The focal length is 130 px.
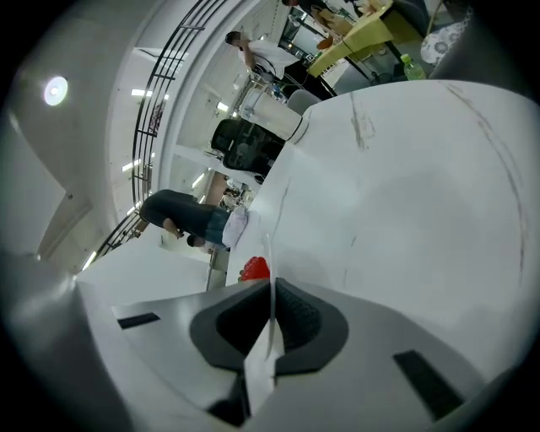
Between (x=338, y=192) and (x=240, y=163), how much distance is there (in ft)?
3.858

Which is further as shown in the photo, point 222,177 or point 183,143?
point 222,177

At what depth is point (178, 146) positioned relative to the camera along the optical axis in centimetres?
231.5

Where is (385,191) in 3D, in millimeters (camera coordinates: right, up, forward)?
(105, 22, 95)

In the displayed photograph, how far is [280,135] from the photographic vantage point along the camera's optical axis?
0.338 metres

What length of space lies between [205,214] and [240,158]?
1.983ft

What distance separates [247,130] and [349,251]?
114.2 cm

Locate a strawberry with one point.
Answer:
(256, 269)

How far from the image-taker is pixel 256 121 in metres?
0.306

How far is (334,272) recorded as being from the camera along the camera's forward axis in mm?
116

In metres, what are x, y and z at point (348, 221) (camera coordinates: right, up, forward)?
(0.081, -0.006, 0.123)

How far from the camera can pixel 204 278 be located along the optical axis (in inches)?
67.86

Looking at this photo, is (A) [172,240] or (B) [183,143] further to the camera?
(A) [172,240]

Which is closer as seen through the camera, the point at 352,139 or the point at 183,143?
the point at 352,139

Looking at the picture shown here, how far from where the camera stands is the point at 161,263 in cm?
148.4

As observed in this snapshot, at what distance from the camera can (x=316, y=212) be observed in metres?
0.176

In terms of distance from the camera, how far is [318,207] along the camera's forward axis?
17.6cm

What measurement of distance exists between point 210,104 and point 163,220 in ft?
12.299
